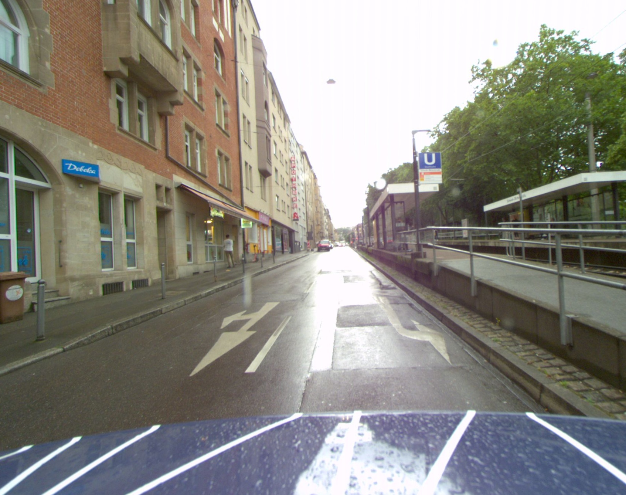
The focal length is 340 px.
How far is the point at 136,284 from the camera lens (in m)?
11.7

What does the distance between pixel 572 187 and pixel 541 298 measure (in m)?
13.6

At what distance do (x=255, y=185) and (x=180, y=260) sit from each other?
13392mm

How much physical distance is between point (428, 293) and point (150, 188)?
10208 mm

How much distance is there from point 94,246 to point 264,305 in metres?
4.88

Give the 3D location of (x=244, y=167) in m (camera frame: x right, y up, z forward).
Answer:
(-4.52, 5.62, 24.35)

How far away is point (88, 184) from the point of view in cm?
975

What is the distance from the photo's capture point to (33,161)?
8451 millimetres

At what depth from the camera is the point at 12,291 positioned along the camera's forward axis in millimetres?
7036

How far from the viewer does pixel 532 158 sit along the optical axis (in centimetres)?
2814

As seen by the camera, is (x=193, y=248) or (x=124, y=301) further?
(x=193, y=248)

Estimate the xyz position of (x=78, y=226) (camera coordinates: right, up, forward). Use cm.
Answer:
(-583, 53, 947)

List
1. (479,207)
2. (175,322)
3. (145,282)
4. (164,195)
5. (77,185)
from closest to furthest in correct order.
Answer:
1. (175,322)
2. (77,185)
3. (145,282)
4. (164,195)
5. (479,207)

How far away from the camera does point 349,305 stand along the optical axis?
8.61m

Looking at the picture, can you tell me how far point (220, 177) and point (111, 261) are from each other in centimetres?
1040

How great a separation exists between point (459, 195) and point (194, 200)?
32.4 metres

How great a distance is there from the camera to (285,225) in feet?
128

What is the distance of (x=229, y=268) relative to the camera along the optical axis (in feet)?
64.3

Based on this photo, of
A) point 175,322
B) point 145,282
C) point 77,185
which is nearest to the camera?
point 175,322

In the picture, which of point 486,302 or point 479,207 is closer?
point 486,302

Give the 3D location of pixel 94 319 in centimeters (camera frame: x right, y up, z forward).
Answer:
(-435, -147, 760)

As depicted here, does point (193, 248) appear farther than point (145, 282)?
Yes

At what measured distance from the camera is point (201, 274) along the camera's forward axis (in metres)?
16.5
